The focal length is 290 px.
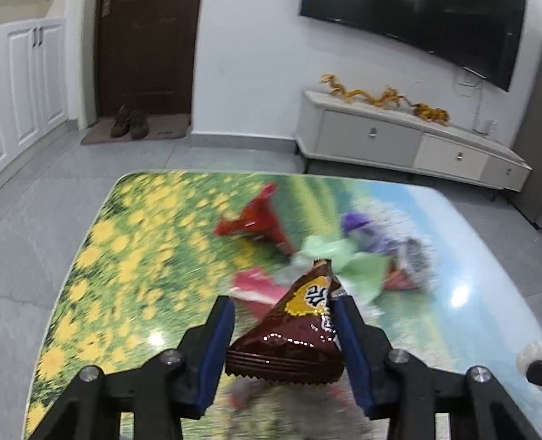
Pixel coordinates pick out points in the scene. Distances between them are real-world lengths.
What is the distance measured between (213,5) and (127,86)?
111.3cm

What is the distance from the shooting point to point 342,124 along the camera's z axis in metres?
1.301

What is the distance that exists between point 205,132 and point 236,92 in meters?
0.305

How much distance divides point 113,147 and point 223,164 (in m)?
0.772

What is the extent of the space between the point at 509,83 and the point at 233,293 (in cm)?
226.8

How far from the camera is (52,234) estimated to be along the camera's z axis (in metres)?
0.902

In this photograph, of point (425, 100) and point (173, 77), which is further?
point (173, 77)

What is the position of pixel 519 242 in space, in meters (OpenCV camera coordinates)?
(1.566, 0.131, 1.284)

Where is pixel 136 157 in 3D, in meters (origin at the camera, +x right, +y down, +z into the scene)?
(-0.769, -0.358, 1.470)

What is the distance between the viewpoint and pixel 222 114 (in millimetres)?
1537

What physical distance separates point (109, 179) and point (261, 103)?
3.000 ft

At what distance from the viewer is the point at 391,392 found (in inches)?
2.37

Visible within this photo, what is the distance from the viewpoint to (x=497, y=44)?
1.148 meters

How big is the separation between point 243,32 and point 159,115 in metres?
1.097

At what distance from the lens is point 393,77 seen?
1.411 meters

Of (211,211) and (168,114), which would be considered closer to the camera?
(211,211)

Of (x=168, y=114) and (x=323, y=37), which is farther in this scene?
(x=168, y=114)

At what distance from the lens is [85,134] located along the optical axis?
172.9 cm

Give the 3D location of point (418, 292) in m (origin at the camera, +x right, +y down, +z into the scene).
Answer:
(0.166, 0.082, 0.285)

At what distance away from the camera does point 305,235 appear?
34.3 cm

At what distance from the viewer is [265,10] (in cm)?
118.2

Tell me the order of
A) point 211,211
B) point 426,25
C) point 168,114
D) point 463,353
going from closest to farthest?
point 463,353, point 211,211, point 426,25, point 168,114

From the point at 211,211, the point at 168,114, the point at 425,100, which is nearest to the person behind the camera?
the point at 211,211
